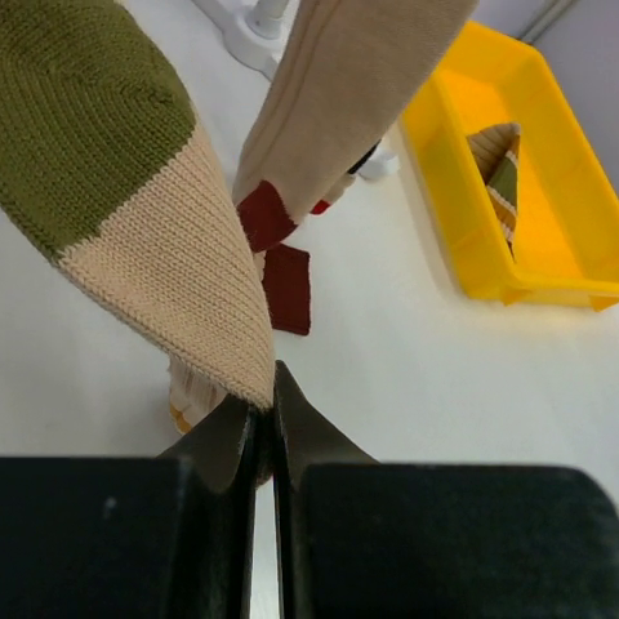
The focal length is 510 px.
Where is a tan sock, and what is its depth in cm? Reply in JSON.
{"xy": [357, 58], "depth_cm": 20.5}
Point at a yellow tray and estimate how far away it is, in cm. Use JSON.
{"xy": [578, 248], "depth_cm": 59.6}
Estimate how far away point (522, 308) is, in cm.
50.7
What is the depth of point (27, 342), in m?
0.29
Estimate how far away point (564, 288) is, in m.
0.45
